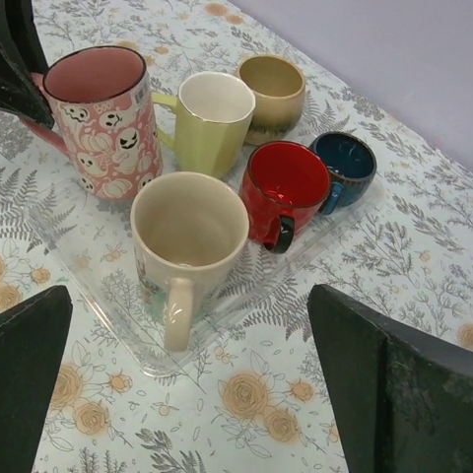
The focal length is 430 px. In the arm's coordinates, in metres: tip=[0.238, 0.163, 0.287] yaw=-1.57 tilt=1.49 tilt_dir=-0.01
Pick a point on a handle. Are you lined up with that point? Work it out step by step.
Handle: pixel (179, 296)
Spot straight below the gripper: (155, 440)
Offset right in the image ~ 0.008 m
Offset up in the image ~ 0.075 m
Image right, in the arm's axes = (cos(yaw), sin(yaw)) = (cos(-1.57), sin(-1.57)) = (0.001, -1.000)
Image up, in the arm's axes = (-sin(yaw), cos(yaw)) = (1.000, 0.001)
Move = offset right * image right + offset up * image up = 0.008 * (0.001, -1.000) + 0.075 * (1.000, 0.001) = (0.075, -0.008) m
Goal = tip + move = (0.238, 0.163) + (0.075, -0.008) = (0.313, 0.155) m
Length of the move = sqrt(0.075**2 + (-0.008)**2) = 0.075 m
Lined up (within 0.02 m)? 0.075 >= 0.02, so no
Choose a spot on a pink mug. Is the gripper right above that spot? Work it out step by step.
Pink mug: pixel (96, 83)
Spot straight below the gripper: (155, 440)
Offset right in the image ~ -0.076 m
Offset up in the image ~ 0.273 m
Image right, in the arm's axes = (cos(yaw), sin(yaw)) = (cos(-1.57), sin(-1.57)) = (0.001, -1.000)
Image up, in the arm's axes = (-sin(yaw), cos(yaw)) = (1.000, 0.001)
Move = offset right * image right + offset up * image up = -0.076 * (0.001, -1.000) + 0.273 * (1.000, 0.001) = (0.273, 0.076) m
Goal = tip + move = (0.238, 0.163) + (0.273, 0.076) = (0.511, 0.239) m
Length of the move = sqrt(0.273**2 + 0.076**2) = 0.283 m
Lined up (within 0.02 m)? 0.283 >= 0.02, so no
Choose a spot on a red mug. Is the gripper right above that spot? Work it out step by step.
Red mug: pixel (278, 184)
Spot straight below the gripper: (155, 440)
Offset right in the image ~ 0.129 m
Offset up in the image ~ 0.275 m
Image right, in the arm's axes = (cos(yaw), sin(yaw)) = (cos(-1.57), sin(-1.57)) = (0.001, -1.000)
Image up, in the arm's axes = (-sin(yaw), cos(yaw)) = (1.000, 0.001)
Move = offset right * image right + offset up * image up = 0.129 * (0.001, -1.000) + 0.275 * (1.000, 0.001) = (0.275, -0.129) m
Goal = tip + move = (0.238, 0.163) + (0.275, -0.129) = (0.513, 0.034) m
Length of the move = sqrt(0.275**2 + (-0.129)**2) = 0.304 m
Lined up (within 0.02 m)? 0.304 >= 0.02, so no
